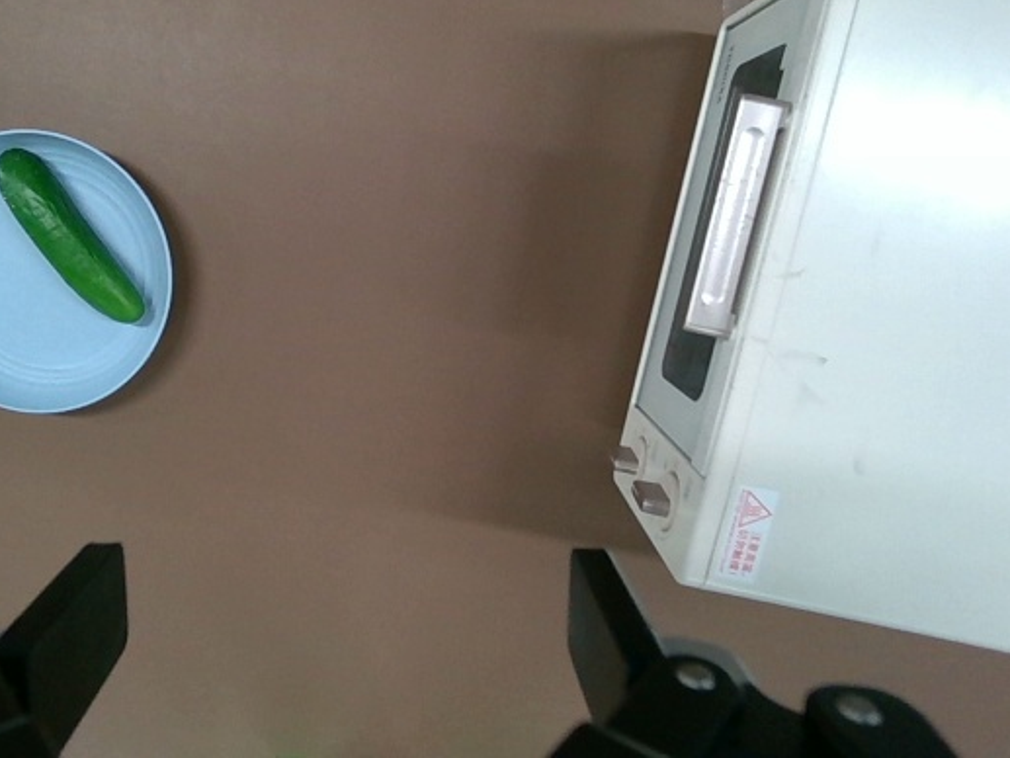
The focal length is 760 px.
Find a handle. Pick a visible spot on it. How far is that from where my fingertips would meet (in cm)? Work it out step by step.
Where the fingertips would meet: pixel (362, 549), depth ≈ 15.5 cm
Handle: pixel (739, 210), depth ≈ 41.6 cm
Ahead = object depth − fingertip depth = 41.6 − 15.5 = 26.1 cm
Right of the fingertips ≈ 19.3 cm
Down from the fingertips ≈ -9.8 cm
Total distance = √(ahead² + right² + down²) = √(26.1² + 19.3² + (-9.8)²) = 33.9 cm
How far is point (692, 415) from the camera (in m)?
0.457
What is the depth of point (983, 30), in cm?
38.4
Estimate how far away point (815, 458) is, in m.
0.412
